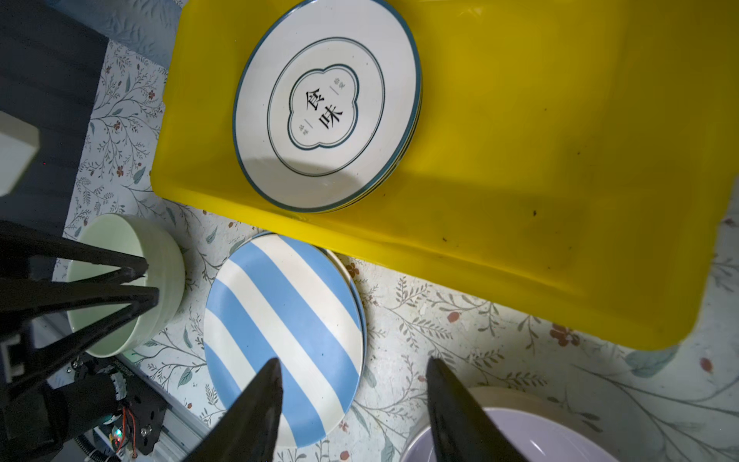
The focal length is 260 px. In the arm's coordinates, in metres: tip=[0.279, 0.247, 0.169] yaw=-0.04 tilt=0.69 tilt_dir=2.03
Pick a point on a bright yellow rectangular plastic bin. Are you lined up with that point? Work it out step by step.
Bright yellow rectangular plastic bin: at (550, 203)
Spot straight below the gripper: (415, 304)
Offset right in the image ≈ 0.108 m
Offset up in the image ≈ 0.078 m
Image right, in the arm's axes = (cos(yaw), sin(yaw)) = (cos(-0.04), sin(-0.04)) = (0.999, -0.040)
Image up, in the arm's axes = (-sin(yaw), cos(yaw)) = (0.040, 0.999)
Move = offset right × image right + offset up × image up = 0.108 × (0.999, -0.040) + 0.078 × (0.040, 0.999) = (0.111, 0.074) m
New position = tip + move = (0.279, 0.247) + (0.111, 0.074) = (0.390, 0.321) m
Distance to move = √(0.111² + 0.074²) = 0.133 m
Lined up (within 0.02 m)? 0.133 ≥ 0.02, so no
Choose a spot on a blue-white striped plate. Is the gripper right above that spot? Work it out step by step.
Blue-white striped plate: at (281, 307)
Spot straight below the gripper: (415, 304)
Offset right in the image ≈ -0.146 m
Offset up in the image ≈ -0.010 m
Image right, in the arm's axes = (cos(yaw), sin(yaw)) = (cos(-0.04), sin(-0.04)) = (0.999, -0.040)
Image up, in the arm's axes = (-sin(yaw), cos(yaw)) = (0.040, 0.999)
Move = offset right × image right + offset up × image up = -0.146 × (0.999, -0.040) + (-0.010) × (0.040, 0.999) = (-0.146, -0.004) m
New position = tip + move = (0.279, 0.247) + (-0.146, -0.004) = (0.133, 0.243) m
Distance to move = √((-0.146)² + (-0.004)²) = 0.146 m
Lined up (within 0.02 m)? 0.146 ≥ 0.02, so no
